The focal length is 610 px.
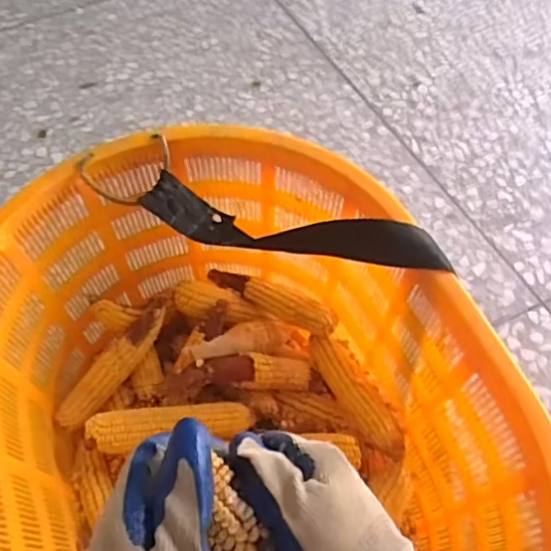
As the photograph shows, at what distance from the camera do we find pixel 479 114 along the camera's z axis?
1.18 m

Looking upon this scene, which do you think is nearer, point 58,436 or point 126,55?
point 58,436

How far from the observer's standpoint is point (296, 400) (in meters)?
0.79

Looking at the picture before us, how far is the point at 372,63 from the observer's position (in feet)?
4.18

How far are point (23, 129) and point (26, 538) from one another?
0.84m

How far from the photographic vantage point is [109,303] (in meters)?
0.76

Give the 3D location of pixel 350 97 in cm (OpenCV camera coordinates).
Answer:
(14.8, -34.9, 120.7)

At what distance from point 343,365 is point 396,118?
591 mm

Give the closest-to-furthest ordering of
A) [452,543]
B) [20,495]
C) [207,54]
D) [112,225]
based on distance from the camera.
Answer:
1. [20,495]
2. [452,543]
3. [112,225]
4. [207,54]

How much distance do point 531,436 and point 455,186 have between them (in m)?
0.65

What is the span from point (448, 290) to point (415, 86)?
0.77 meters

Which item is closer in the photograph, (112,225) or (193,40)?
(112,225)

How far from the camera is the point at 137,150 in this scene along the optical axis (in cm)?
69.0

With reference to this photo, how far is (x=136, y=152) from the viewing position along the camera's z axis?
690 millimetres

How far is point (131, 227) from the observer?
0.76m

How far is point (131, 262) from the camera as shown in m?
0.79

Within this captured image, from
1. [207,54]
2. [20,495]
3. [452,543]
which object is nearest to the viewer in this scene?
[20,495]

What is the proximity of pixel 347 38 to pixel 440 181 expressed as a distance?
43.5 centimetres

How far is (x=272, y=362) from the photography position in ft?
2.48

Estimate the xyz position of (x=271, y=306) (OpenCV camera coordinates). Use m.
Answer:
(-0.006, 0.042, 0.822)

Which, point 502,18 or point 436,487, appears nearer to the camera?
point 436,487

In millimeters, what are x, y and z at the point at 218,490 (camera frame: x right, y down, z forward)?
(-28, 105, 299)

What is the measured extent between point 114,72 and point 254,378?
0.80 meters
